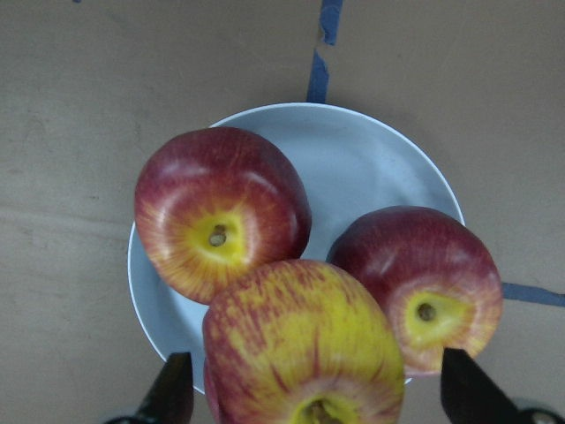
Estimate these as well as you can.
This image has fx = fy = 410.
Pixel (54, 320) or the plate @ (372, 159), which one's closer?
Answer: plate @ (372, 159)
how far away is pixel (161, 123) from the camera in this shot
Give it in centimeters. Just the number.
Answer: 21.8
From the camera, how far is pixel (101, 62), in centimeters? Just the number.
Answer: 21.1
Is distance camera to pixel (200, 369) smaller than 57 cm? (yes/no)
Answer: yes
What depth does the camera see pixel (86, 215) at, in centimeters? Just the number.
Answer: 23.3
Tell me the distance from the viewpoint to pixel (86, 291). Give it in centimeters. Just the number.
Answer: 24.5
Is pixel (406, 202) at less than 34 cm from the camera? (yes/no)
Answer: yes
